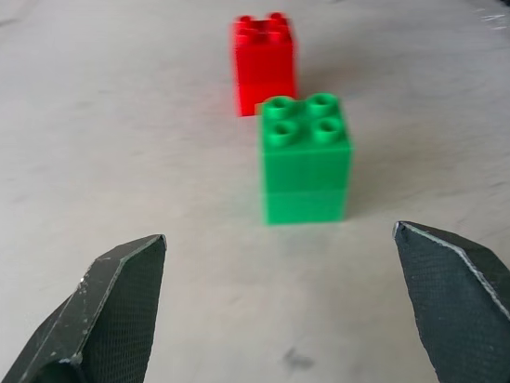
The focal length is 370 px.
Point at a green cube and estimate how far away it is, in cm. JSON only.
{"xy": [306, 144], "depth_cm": 12.7}
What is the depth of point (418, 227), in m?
0.10
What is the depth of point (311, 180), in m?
0.13
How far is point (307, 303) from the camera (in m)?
0.12
